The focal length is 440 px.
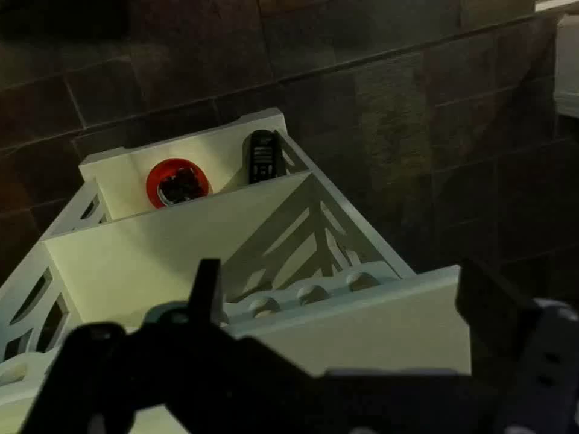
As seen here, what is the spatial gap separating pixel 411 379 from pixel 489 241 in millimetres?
1205

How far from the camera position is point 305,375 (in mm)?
88

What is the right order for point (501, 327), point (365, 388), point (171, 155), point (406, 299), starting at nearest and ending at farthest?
point (365, 388), point (501, 327), point (406, 299), point (171, 155)

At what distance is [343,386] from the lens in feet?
0.296

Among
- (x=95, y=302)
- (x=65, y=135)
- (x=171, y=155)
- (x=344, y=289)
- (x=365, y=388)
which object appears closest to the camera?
(x=365, y=388)

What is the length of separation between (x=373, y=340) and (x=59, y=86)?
0.937m

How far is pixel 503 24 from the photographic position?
0.994 m

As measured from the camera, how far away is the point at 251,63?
1014mm

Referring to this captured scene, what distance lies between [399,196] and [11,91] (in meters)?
0.920

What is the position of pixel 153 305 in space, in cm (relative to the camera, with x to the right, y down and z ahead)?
(-19.9, 13.0, 63.3)

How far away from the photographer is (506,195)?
115.3cm

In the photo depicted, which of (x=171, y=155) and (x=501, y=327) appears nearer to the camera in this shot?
(x=501, y=327)

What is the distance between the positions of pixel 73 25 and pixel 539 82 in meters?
1.040

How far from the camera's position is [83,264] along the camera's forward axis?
589mm

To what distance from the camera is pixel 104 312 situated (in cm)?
62.1

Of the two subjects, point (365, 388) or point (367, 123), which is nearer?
point (365, 388)

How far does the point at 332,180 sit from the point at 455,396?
3.178 ft

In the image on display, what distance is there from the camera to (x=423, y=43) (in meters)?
0.985

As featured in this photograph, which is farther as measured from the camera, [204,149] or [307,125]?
[307,125]

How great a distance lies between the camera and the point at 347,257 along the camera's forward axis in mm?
521

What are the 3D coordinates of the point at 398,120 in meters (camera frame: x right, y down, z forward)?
(0.247, -0.219, 1.029)

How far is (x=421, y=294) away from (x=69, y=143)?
2.772 ft

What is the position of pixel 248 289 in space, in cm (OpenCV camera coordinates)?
(-6.1, 10.7, 65.1)
